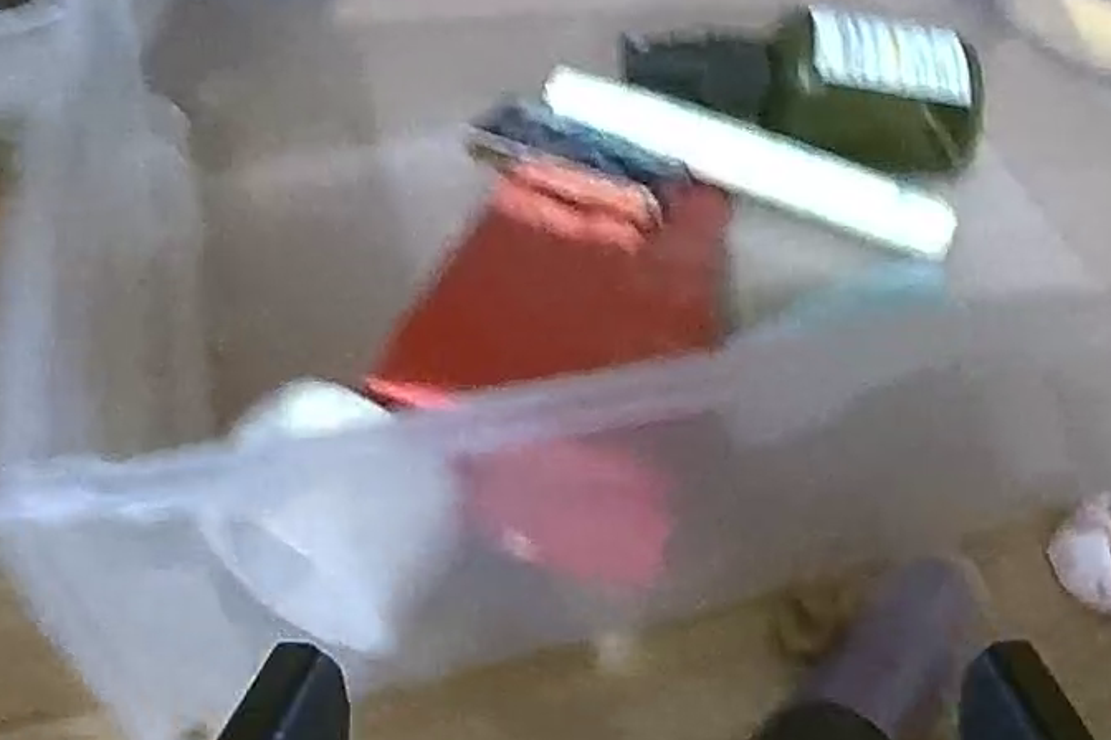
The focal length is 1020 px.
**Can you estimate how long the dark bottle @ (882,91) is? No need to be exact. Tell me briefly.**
About 0.10 m, I think.

